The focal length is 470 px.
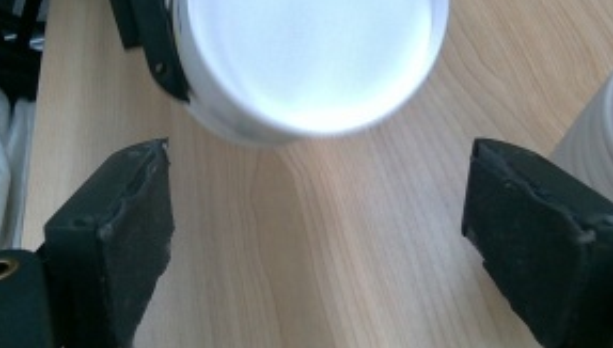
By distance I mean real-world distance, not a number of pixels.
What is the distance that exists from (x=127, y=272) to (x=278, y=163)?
159 millimetres

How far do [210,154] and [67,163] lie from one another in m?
0.077

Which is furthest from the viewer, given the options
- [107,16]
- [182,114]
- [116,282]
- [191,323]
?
[107,16]

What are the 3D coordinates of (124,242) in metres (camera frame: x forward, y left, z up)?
(0.073, 0.029, -0.011)

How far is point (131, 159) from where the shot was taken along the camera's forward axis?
0.086 m

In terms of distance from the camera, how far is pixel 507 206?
0.087 meters

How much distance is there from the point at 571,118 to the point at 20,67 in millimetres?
335

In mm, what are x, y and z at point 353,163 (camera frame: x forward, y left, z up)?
(230, -23, 6)

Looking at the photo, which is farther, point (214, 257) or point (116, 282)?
point (214, 257)

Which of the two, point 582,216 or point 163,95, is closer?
point 582,216

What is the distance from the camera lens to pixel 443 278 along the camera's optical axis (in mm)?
201

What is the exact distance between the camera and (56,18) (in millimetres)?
293

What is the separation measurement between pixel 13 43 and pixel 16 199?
12.8 cm

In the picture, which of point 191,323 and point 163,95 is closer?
point 191,323

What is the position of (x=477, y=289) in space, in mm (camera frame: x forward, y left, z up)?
(198, -70, -47)

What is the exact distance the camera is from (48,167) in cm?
23.8

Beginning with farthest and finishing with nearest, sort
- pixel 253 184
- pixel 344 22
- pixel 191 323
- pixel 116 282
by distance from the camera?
1. pixel 253 184
2. pixel 191 323
3. pixel 344 22
4. pixel 116 282

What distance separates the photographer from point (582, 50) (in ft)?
0.841

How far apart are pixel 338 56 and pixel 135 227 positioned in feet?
0.237

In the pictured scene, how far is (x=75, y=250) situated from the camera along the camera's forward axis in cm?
6.6

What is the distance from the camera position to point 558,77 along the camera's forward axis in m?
0.248

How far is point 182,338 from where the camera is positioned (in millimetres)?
195

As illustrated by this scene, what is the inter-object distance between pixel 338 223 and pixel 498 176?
13.0 centimetres
